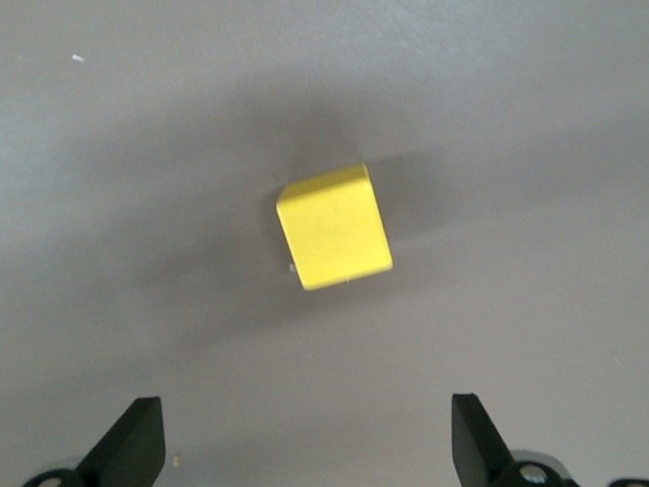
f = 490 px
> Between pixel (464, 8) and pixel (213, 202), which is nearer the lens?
pixel (464, 8)
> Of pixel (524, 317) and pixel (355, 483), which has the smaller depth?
pixel (524, 317)
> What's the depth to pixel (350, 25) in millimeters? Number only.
266
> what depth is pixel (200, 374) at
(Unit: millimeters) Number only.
341
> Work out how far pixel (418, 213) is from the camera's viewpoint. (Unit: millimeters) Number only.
299
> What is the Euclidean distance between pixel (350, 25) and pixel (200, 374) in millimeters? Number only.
244
